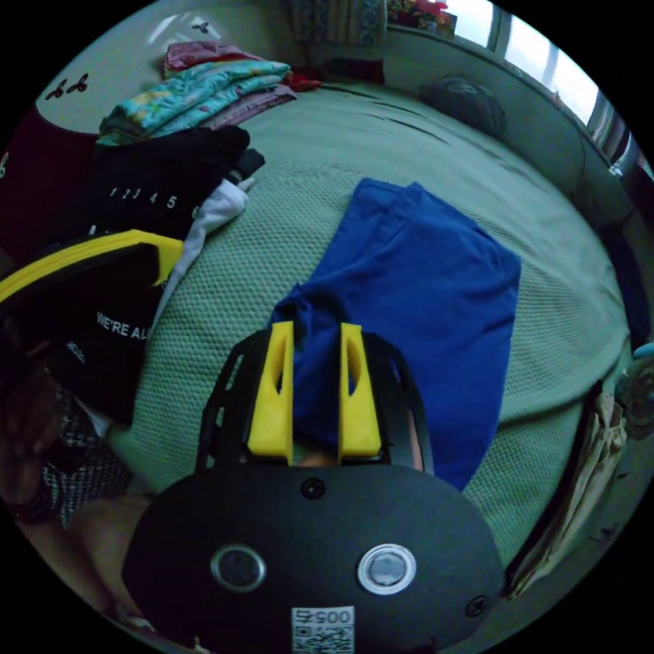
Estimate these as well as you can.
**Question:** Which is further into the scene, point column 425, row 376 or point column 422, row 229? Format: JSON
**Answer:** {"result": "point column 422, row 229"}

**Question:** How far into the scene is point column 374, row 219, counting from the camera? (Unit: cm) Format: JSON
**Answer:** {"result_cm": 22.9}

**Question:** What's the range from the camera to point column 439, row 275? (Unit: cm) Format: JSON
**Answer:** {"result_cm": 21.3}

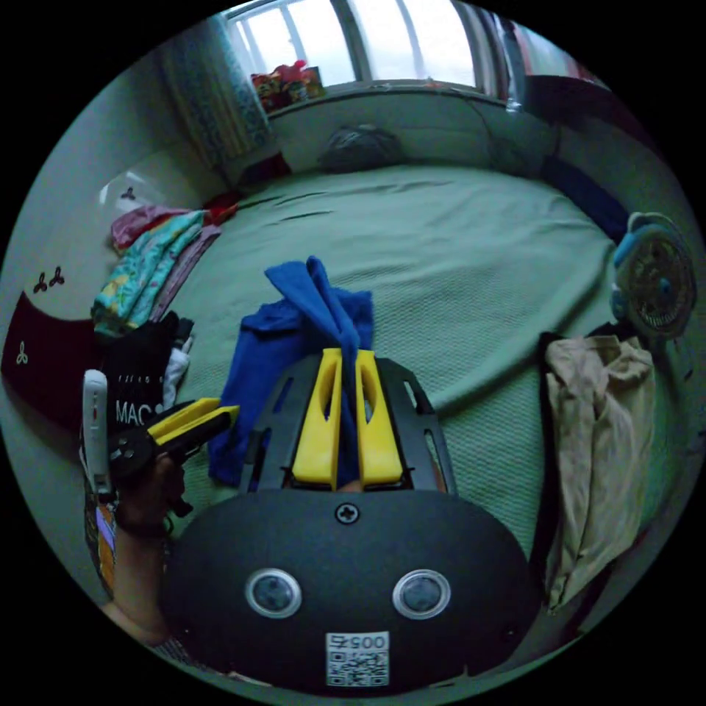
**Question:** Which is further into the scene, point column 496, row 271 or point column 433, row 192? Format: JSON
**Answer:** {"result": "point column 433, row 192"}

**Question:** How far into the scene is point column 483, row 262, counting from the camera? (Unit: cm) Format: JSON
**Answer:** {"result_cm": 36.5}

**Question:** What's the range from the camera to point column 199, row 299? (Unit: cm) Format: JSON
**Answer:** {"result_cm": 51.3}

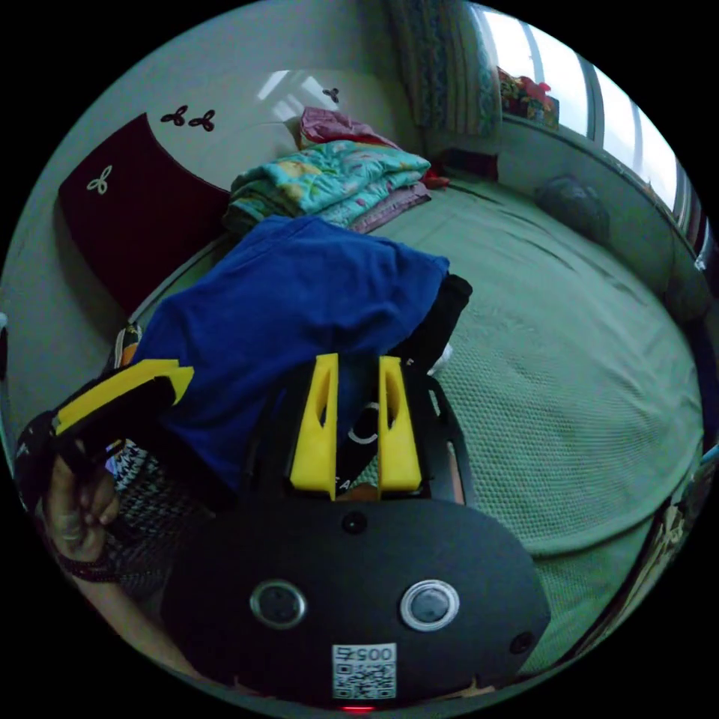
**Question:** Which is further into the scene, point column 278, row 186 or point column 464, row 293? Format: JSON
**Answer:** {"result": "point column 278, row 186"}

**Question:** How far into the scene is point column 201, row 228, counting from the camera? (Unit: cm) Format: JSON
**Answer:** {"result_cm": 48.7}

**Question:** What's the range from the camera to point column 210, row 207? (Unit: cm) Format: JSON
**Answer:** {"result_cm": 46.1}

